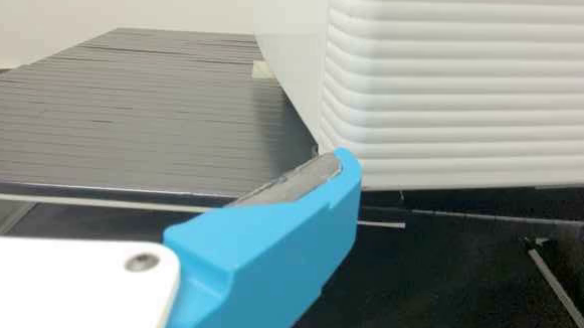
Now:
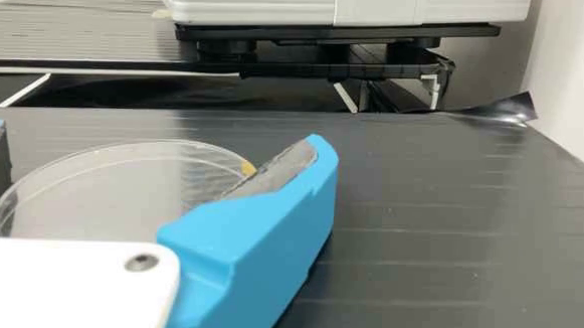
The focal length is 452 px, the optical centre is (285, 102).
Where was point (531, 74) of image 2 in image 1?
out of view
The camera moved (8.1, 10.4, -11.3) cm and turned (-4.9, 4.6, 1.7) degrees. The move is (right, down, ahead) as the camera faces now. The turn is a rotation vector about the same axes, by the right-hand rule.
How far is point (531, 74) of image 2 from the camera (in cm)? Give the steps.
Match in image 1: out of view, so can't triangulate
Depth by eye ≈ 43.9 cm
